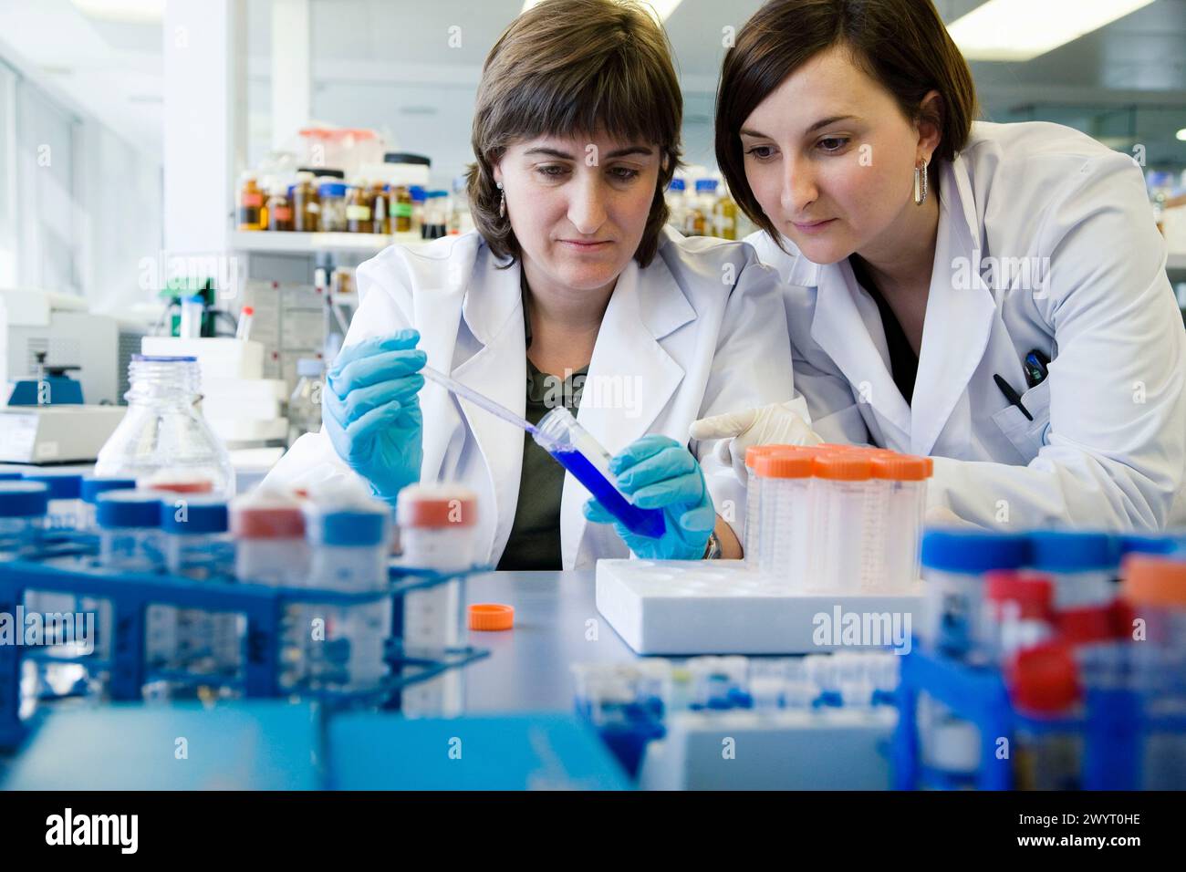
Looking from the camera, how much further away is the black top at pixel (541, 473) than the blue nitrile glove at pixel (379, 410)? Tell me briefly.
Something like 201 millimetres.

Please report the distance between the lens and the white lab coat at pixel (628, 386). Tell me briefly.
It's roughly 1288 millimetres from the lens.

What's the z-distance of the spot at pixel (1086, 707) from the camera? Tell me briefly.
Somewhere near 702 millimetres.

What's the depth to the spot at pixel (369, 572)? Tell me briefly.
Its depth is about 756 millimetres.

